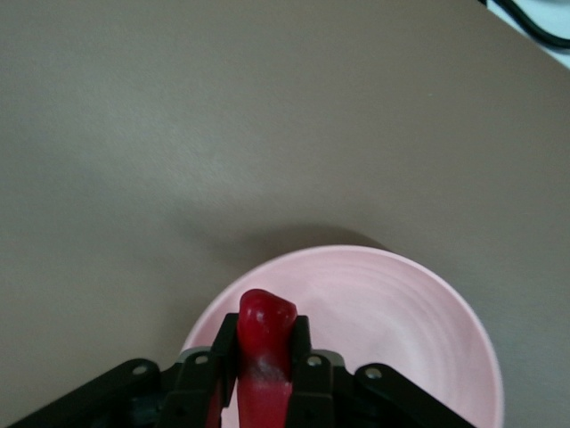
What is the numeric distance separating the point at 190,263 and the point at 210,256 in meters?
0.01

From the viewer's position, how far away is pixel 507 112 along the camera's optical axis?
0.24 metres

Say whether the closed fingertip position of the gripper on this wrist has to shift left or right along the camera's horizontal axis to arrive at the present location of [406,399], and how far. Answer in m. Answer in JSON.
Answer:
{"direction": "right", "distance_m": 0.044}

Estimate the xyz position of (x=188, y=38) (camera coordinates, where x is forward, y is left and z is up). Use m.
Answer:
(0.223, 0.065, 0.116)

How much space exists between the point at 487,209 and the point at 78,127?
27.6 cm

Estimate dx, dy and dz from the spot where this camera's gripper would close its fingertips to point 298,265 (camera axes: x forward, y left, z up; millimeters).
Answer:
(43, -17, 34)

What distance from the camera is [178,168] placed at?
8.79 inches

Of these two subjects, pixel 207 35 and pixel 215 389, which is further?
pixel 207 35

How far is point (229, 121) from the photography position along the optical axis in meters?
0.23

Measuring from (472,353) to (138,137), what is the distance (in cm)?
25.2

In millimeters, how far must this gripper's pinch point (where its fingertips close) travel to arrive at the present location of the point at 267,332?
36

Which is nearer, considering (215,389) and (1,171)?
(215,389)

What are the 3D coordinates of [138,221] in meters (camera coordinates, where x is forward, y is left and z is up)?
(0.222, 0.096, -0.002)

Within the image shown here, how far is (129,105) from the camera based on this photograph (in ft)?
0.72

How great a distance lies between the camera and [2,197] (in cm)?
21.6

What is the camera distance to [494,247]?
0.774 feet

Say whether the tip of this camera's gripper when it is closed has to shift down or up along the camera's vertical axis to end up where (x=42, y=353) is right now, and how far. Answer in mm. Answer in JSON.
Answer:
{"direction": "down", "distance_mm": 25}

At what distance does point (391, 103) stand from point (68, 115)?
0.690 feet

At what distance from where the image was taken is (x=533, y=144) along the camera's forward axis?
0.778ft

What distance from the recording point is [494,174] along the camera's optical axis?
0.24 metres

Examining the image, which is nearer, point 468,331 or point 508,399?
point 468,331

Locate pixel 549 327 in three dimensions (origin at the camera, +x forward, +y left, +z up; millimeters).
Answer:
(240, -183, -77)

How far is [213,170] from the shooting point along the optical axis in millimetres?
224

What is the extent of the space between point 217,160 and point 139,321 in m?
0.12

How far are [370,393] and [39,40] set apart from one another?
0.887 ft

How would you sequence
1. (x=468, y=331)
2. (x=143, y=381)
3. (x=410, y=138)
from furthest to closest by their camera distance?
(x=410, y=138), (x=468, y=331), (x=143, y=381)

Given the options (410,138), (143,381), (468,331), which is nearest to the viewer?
(143,381)
